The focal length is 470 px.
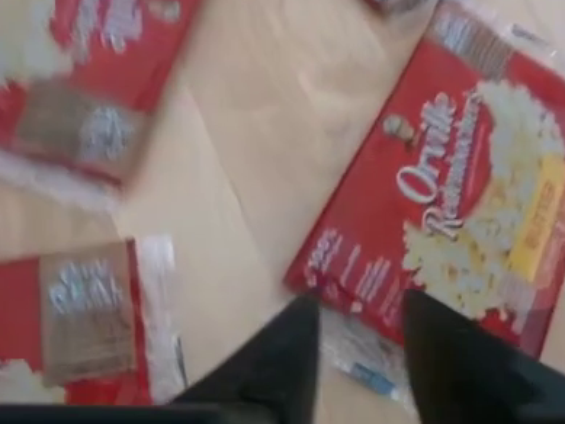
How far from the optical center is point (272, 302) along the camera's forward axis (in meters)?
0.175

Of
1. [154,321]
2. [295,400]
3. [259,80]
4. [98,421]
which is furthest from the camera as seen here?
[259,80]

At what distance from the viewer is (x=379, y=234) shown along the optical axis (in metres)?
0.173

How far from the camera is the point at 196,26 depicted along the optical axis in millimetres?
213

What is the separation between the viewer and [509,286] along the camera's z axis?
175 millimetres

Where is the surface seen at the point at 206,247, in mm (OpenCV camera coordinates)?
(-28, 14, 179)

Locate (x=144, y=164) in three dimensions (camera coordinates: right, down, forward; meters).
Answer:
(-0.054, -0.018, 0.188)

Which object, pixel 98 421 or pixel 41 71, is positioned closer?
pixel 98 421

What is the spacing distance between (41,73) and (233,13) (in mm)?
86

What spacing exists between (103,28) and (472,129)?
156 mm

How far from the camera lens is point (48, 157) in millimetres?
173

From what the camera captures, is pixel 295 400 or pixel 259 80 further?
pixel 259 80

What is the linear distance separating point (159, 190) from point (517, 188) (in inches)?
5.75

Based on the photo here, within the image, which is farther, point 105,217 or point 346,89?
point 346,89

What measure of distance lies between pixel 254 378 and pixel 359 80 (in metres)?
0.178

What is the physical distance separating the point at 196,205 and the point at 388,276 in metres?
0.078

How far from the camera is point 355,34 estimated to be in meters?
0.224

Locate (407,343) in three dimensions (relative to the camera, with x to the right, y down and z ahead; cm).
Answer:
(2.6, 2.7, 9.5)

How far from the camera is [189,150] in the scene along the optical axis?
0.192 meters

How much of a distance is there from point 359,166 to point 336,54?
6.7 centimetres

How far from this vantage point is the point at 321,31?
0.728 feet

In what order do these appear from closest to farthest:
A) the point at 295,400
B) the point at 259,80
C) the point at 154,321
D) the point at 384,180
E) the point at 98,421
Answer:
the point at 98,421
the point at 295,400
the point at 154,321
the point at 384,180
the point at 259,80

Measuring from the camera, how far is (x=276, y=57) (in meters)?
0.214
